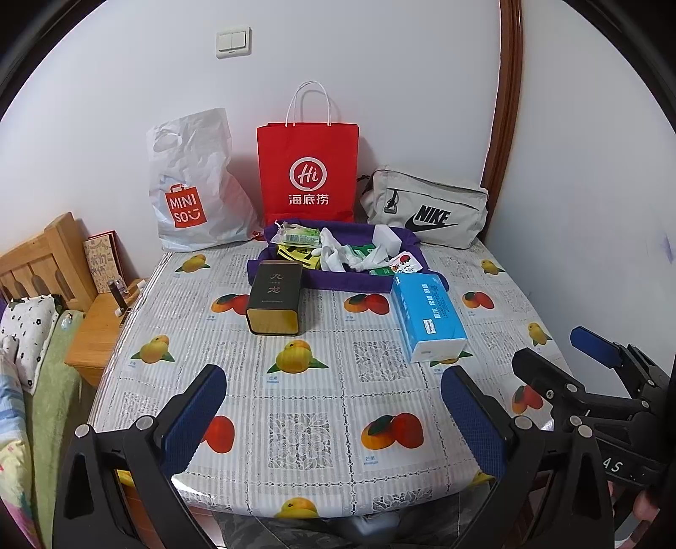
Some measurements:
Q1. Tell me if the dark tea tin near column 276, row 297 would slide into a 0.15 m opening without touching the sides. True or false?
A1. true

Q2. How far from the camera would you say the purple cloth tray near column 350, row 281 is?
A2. Depth: 48.3 cm.

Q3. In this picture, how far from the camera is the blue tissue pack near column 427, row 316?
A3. About 37.8 cm.

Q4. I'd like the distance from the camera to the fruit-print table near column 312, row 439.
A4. It's roughly 28.7 cm from the lens.

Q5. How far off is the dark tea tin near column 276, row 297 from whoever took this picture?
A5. I'd estimate 38.5 cm.

